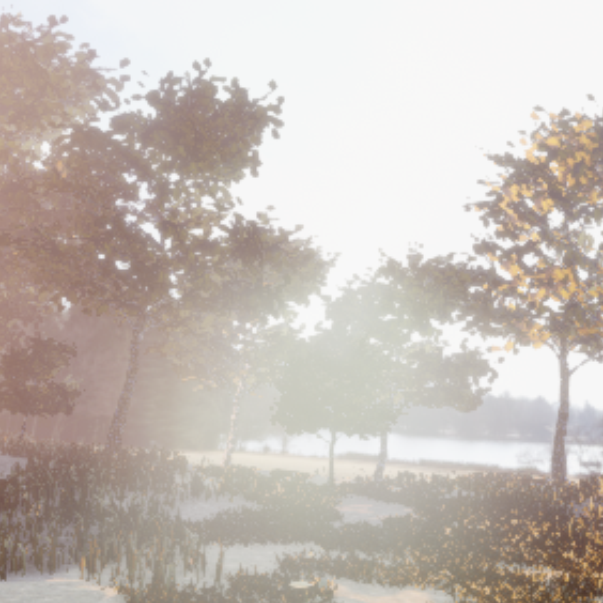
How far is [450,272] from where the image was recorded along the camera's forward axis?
5596cm

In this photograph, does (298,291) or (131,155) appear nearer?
(131,155)

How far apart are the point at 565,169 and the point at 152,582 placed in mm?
50007

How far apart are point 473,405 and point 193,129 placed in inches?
1249

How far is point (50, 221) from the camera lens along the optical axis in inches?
2300

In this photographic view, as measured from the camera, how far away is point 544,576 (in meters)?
21.2

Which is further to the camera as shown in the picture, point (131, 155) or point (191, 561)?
point (131, 155)

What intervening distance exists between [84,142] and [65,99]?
1357 centimetres

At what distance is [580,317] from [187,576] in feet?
131

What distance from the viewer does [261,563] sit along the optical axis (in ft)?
70.4

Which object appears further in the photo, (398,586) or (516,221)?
(516,221)

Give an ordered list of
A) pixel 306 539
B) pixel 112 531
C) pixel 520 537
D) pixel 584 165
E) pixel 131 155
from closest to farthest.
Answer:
pixel 112 531, pixel 306 539, pixel 520 537, pixel 131 155, pixel 584 165

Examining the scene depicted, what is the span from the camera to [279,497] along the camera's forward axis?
116ft

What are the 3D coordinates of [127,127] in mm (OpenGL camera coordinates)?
(-10964, 11295, -44496)

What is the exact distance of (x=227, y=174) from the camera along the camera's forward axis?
48862 mm

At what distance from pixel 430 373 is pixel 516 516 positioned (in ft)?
82.5

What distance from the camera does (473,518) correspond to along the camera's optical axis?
32474mm

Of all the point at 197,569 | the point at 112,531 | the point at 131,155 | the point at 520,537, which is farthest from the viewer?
the point at 131,155

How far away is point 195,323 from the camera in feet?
174

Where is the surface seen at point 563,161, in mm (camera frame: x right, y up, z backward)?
(21643, 11555, -53897)

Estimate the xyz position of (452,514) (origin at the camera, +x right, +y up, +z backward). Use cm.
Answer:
(758, -1041, -3381)

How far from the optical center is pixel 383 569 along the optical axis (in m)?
20.3

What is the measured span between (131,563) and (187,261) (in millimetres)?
29205
